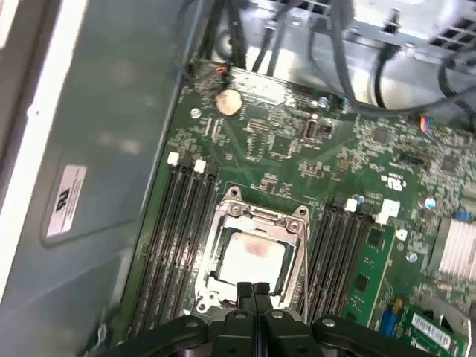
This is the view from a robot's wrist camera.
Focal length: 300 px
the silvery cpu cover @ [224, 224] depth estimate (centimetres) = 22.5
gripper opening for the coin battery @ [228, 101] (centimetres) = 2.1
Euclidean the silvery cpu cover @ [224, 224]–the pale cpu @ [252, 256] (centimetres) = 3.3
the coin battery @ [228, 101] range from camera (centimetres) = 22.7
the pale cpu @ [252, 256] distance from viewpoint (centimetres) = 22.3
